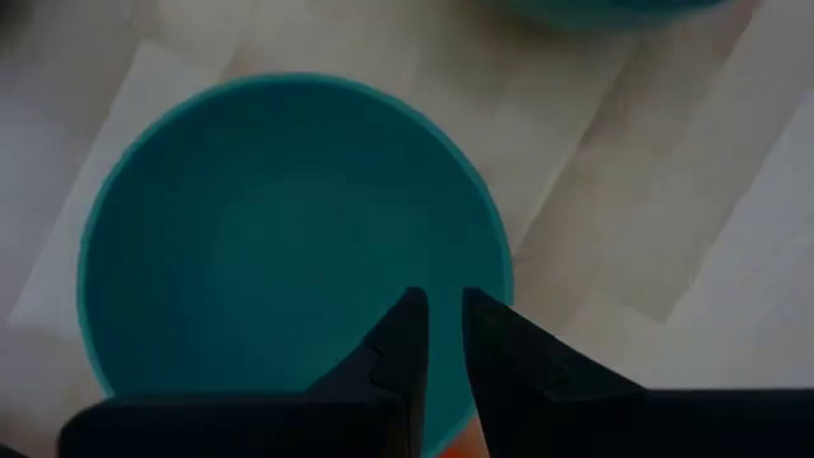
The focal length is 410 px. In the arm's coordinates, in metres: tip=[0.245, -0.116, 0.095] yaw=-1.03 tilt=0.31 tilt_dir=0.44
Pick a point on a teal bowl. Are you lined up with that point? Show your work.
Teal bowl: pixel (293, 202)
Spot straight below the gripper: (429, 271)
Error right in the image ≈ -0.061 m
Error up in the image ≈ 0.029 m
Image right, in the arm's axes = (cos(yaw), sin(yaw)) = (cos(-1.03), sin(-1.03)) = (0.515, -0.857)
Image up, in the arm's axes = (-sin(yaw), cos(yaw)) = (0.857, 0.515)
Move = error right × image right + error up × image up = -0.061 × (0.515, -0.857) + 0.029 × (0.857, 0.515) = (-0.007, 0.067) m
New position = tip + move = (0.245, -0.116) + (-0.007, 0.067) = (0.238, -0.049) m
Distance to move = √((-0.007)² + 0.067²) = 0.067 m
Lined up (within 0.02 m)? 0.067 ≥ 0.02, so no
